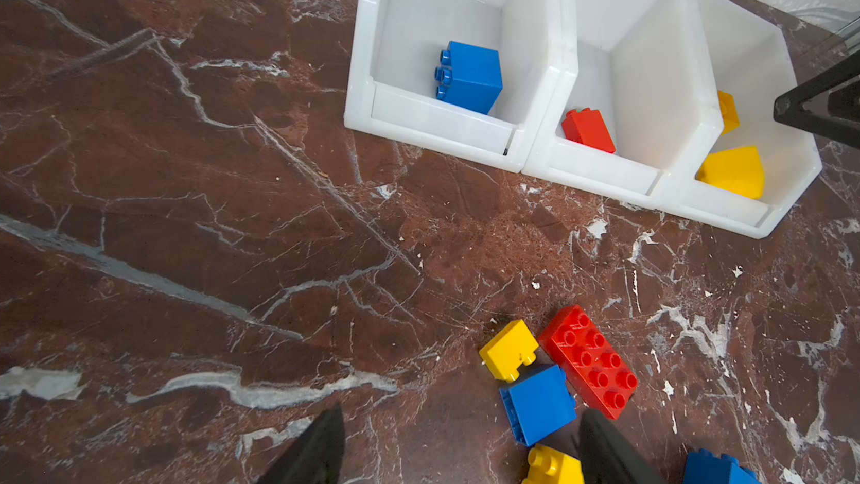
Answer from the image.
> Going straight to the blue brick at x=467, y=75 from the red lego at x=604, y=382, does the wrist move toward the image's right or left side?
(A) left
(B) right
(A)
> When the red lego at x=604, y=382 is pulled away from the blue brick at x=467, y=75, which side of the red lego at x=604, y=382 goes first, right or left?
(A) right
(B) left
(A)
